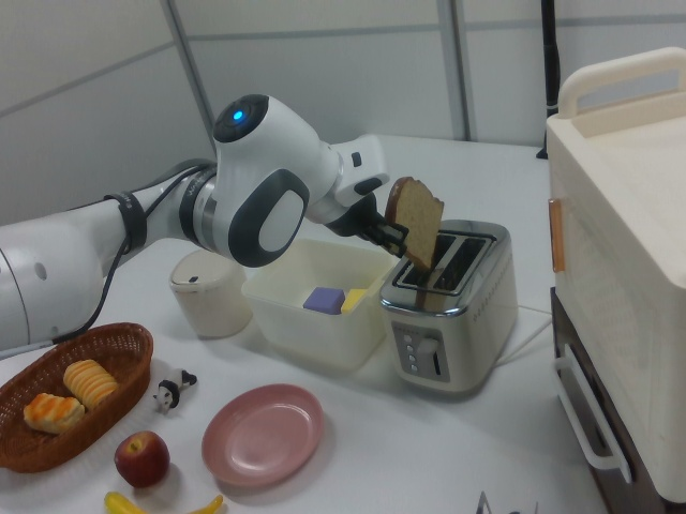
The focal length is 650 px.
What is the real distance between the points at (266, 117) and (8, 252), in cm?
27.7
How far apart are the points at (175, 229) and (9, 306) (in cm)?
25.8
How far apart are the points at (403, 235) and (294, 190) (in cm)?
20.6
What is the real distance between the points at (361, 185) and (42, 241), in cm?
35.9
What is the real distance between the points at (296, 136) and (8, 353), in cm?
34.7
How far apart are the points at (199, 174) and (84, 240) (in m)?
0.200
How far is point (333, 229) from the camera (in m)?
0.837
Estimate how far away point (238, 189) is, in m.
0.680
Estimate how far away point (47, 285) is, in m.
0.531
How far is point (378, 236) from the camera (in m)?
0.869
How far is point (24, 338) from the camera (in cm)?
53.6
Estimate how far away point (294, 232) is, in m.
0.715
